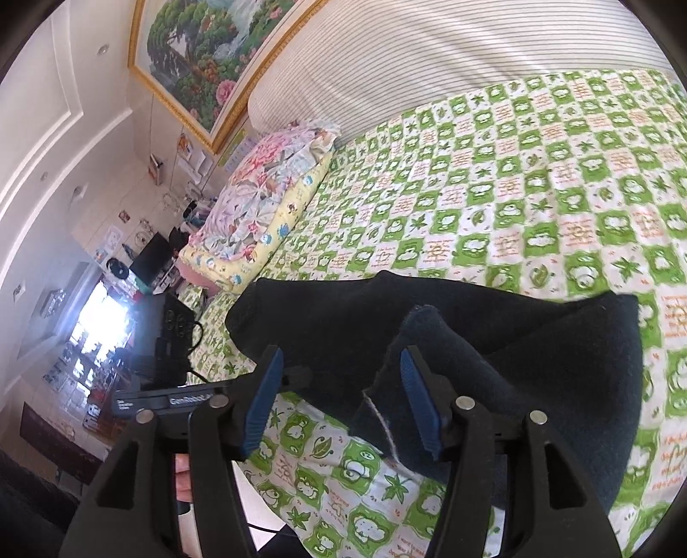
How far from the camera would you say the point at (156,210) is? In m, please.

Approximately 2.377 m.

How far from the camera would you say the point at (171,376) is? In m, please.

Approximately 0.189 m.

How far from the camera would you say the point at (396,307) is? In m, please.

Approximately 0.235 m.

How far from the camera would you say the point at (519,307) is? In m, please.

Approximately 0.152 m.

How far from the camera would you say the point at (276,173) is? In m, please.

Approximately 0.569 m.

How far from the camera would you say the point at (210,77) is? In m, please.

Approximately 0.852 m.

